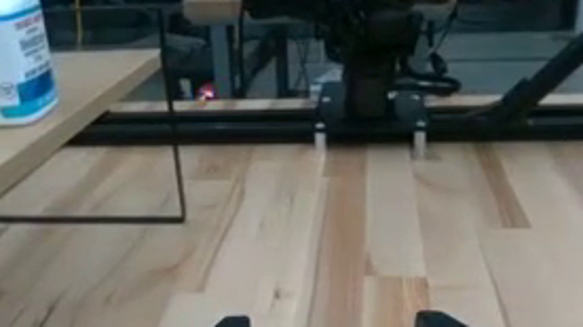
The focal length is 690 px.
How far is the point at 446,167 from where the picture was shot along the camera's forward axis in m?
0.68

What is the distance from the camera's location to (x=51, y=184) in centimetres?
68.3

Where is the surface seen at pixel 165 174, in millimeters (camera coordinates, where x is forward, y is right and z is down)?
(694, -128, 12)

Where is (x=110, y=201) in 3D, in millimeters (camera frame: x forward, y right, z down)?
(635, -169, 36)

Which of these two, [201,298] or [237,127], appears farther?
[237,127]

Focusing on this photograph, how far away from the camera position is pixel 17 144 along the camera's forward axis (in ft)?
1.08

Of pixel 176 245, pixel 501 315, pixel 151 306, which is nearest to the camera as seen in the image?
pixel 501 315

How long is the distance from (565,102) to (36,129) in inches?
24.76

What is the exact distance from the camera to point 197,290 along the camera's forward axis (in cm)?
47.8

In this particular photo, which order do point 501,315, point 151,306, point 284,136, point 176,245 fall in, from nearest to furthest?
point 501,315 < point 151,306 < point 176,245 < point 284,136

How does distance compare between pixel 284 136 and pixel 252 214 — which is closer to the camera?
pixel 252 214

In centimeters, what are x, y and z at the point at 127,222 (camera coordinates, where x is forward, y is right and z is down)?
(58.8, -14.2, 5.2)

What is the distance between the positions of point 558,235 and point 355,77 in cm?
28.9

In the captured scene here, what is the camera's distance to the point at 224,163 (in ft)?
2.34

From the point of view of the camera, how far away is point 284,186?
64.9cm

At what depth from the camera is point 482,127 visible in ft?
2.45

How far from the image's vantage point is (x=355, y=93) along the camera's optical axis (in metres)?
0.74

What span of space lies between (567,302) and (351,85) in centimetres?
36.7

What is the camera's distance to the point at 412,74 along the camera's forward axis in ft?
2.56

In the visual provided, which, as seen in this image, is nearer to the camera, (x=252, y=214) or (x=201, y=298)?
(x=201, y=298)

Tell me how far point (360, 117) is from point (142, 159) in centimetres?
24.0

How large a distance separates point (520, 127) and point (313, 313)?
40.3 centimetres

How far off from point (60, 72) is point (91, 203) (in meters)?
0.19
